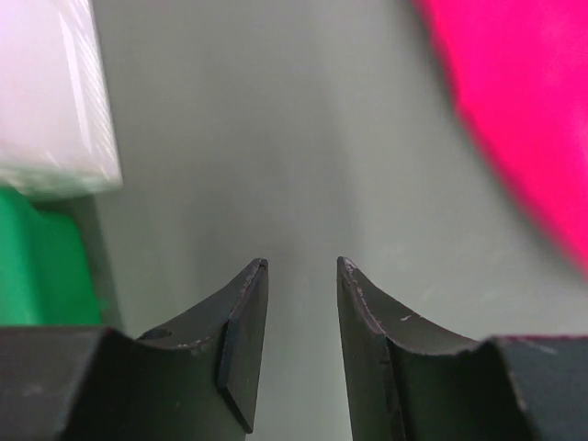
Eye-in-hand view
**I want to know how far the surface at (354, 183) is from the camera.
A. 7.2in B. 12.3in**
A. 7.2in

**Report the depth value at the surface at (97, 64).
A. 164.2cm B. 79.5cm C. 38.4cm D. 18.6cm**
D. 18.6cm

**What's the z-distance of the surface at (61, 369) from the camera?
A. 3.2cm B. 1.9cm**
A. 3.2cm

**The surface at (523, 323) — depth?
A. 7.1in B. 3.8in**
A. 7.1in

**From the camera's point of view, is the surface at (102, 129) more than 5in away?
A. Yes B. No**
A. Yes

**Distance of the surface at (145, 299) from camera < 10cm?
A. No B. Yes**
A. No

